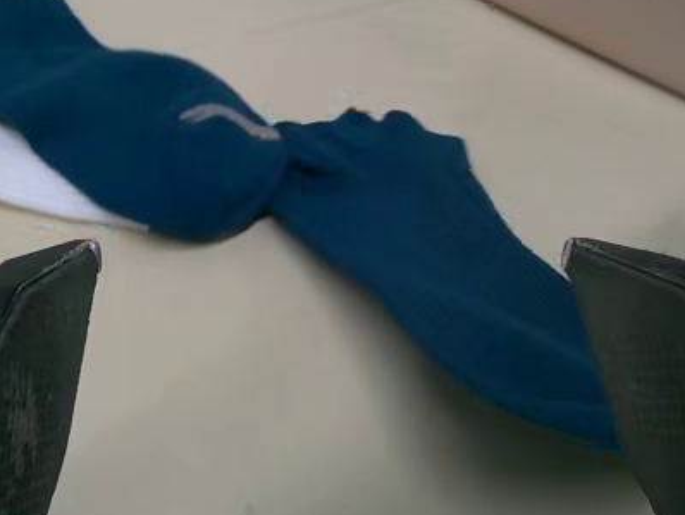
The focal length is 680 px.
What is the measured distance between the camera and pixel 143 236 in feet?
0.720

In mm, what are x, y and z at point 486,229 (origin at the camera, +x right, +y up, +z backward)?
(48, 10, -239)

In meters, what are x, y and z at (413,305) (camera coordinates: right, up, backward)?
(0.020, -0.014, -0.207)

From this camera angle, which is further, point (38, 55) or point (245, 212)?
point (38, 55)

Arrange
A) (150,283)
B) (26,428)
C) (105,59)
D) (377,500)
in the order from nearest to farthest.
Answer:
(26,428) < (377,500) < (150,283) < (105,59)

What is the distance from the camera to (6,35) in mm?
288

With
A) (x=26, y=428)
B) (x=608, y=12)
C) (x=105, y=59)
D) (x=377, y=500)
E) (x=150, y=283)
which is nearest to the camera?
(x=26, y=428)

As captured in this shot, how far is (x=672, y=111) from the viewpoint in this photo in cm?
35.7

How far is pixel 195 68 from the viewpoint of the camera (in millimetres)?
267

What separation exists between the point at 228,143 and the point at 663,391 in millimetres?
178

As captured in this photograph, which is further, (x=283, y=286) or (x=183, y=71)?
(x=183, y=71)

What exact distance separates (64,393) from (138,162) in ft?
0.512

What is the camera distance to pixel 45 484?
7.7 cm

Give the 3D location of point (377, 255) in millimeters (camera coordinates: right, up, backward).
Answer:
(11, 1, -223)

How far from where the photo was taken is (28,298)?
71mm

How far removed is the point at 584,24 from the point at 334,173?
0.718ft

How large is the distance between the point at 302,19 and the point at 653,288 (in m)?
0.318

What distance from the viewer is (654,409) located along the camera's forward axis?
0.276 feet

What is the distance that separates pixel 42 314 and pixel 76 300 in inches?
0.47

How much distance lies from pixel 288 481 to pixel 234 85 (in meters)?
0.189

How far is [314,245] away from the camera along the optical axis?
225 mm

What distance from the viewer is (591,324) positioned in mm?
98

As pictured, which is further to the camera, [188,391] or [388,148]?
[388,148]
